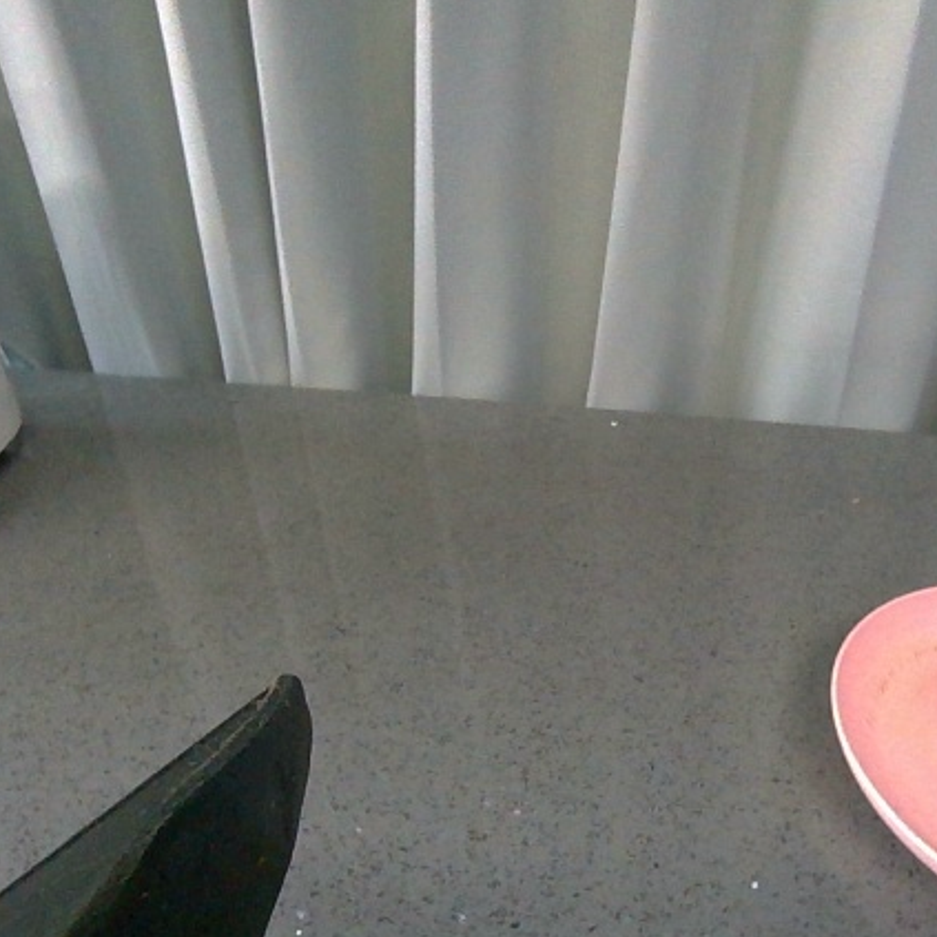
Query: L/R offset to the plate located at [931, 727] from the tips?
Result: Right: 164 millimeters
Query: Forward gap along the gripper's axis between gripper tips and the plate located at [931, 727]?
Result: 243 millimeters
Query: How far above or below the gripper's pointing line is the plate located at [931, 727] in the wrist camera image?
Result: Down: 227 millimeters
